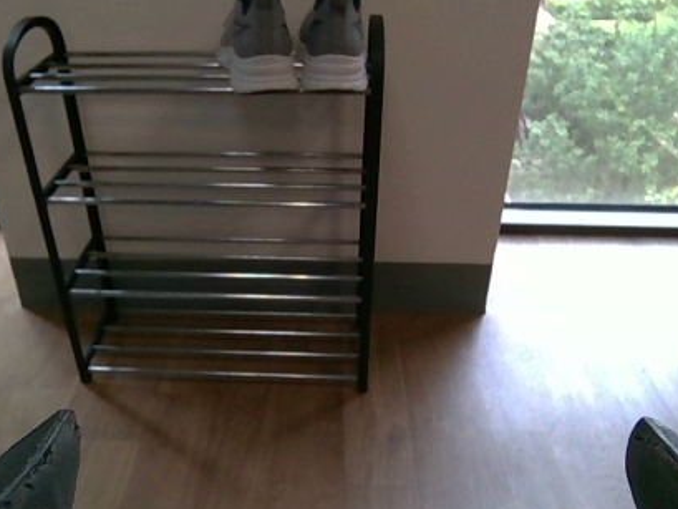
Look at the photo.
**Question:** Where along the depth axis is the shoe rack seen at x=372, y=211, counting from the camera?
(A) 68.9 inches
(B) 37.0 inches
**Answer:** B

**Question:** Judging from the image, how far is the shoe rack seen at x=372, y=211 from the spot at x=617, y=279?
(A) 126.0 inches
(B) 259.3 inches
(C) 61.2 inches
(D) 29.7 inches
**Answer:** D

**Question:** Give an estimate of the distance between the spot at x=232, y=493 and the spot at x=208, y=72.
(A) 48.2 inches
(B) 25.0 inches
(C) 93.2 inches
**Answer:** B

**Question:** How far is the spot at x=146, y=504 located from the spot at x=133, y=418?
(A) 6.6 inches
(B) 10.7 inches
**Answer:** A

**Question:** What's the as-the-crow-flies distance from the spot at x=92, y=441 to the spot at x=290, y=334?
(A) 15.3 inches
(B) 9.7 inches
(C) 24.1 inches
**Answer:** A

